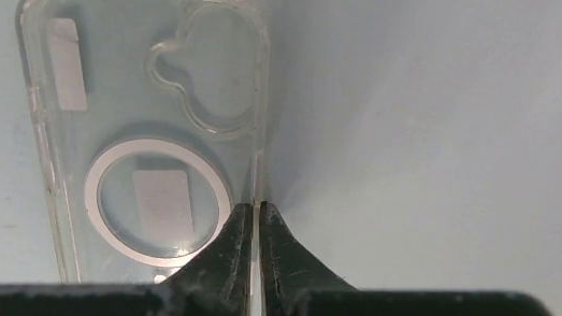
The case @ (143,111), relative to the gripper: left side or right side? left
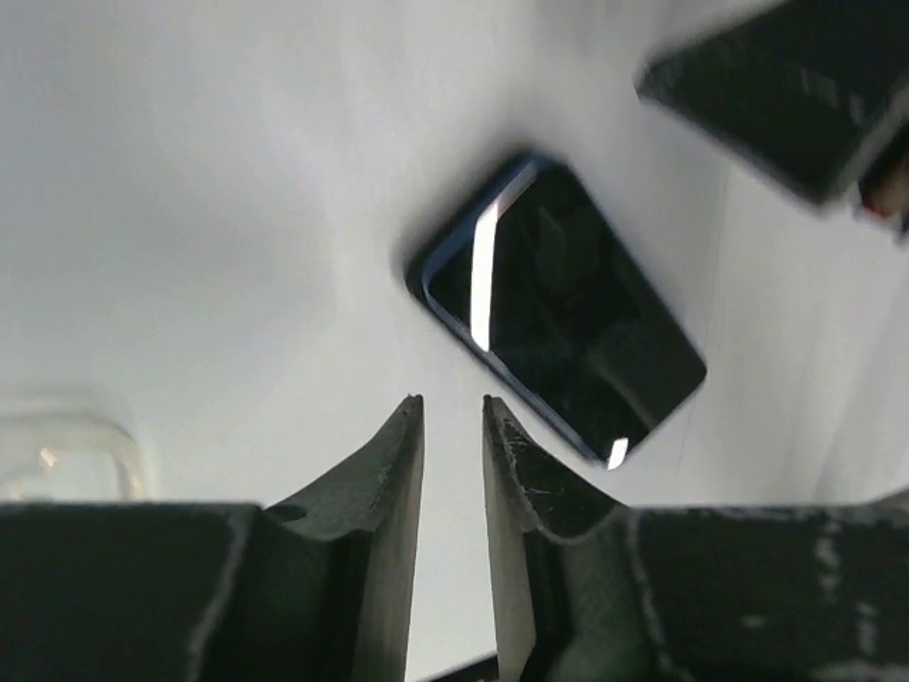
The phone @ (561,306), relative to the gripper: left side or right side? right
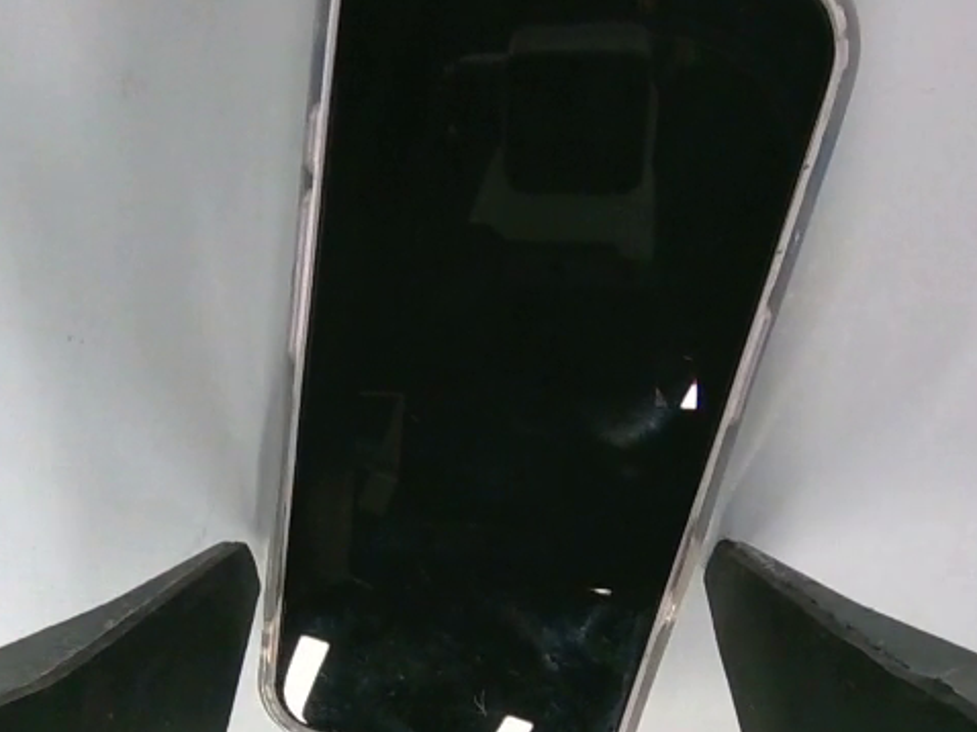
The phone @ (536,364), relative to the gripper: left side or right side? right
